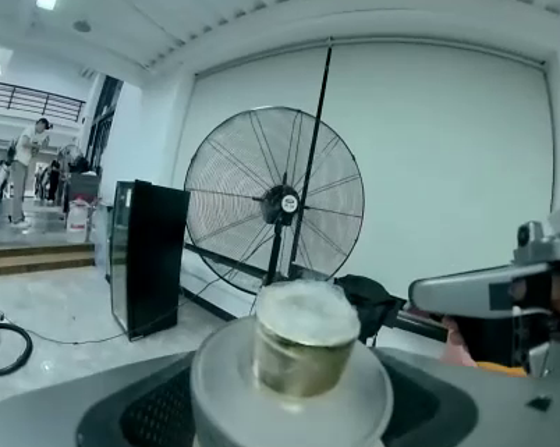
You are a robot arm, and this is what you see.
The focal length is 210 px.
the camera and the spot at (174, 106) less than 1 m apart? (yes/no)
Answer:
no
Which sits in front relative to the camera, the spot at (229, 81) or the spot at (365, 323)?
Answer:
the spot at (365, 323)
Can you tell me which is farther away, the spot at (234, 98) or the spot at (116, 119)?
Answer:
the spot at (116, 119)
Is the spot at (202, 103) nearer to the camera than the spot at (110, 119), or the other way round?
Answer:
the spot at (202, 103)
